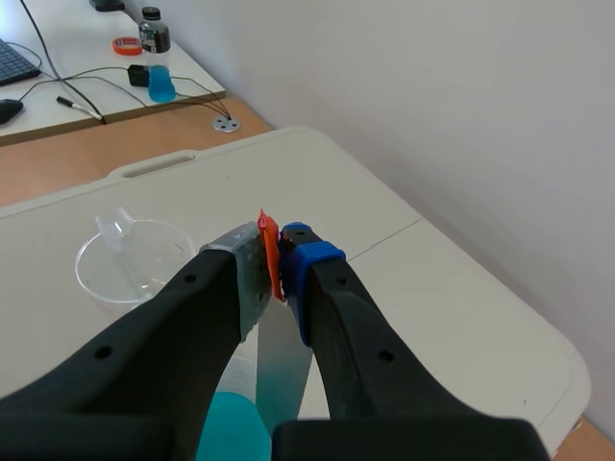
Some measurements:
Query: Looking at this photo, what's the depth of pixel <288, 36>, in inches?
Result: 32.1 in
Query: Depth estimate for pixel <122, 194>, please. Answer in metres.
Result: 0.480 m
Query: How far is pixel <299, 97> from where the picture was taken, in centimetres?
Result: 86.9 cm
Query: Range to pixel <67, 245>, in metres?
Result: 0.418 m
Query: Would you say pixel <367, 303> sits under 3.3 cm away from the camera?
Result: Nope
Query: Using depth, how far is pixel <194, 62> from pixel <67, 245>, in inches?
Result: 36.0 in
